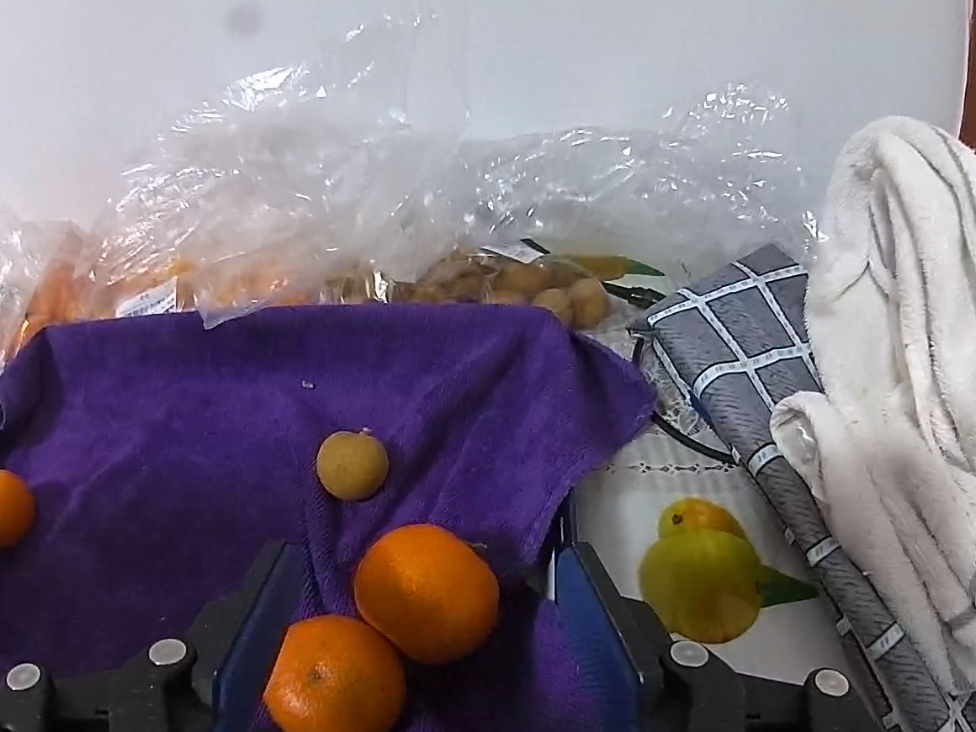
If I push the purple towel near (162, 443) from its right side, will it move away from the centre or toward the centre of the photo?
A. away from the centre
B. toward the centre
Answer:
A.
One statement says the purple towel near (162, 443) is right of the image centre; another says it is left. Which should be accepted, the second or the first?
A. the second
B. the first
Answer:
A.
